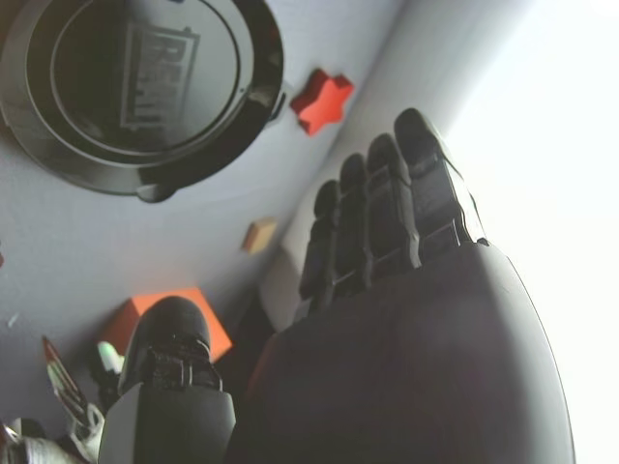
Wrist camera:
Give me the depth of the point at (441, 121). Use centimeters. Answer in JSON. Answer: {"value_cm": 28.2}
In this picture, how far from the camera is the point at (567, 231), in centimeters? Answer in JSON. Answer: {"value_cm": 27.7}
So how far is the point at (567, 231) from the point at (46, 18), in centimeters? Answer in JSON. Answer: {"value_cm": 37.3}
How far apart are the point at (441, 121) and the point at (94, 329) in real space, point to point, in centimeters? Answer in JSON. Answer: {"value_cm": 42.1}
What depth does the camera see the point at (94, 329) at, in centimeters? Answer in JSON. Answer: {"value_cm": 34.6}
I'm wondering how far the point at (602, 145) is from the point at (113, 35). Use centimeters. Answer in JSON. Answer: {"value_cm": 32.5}
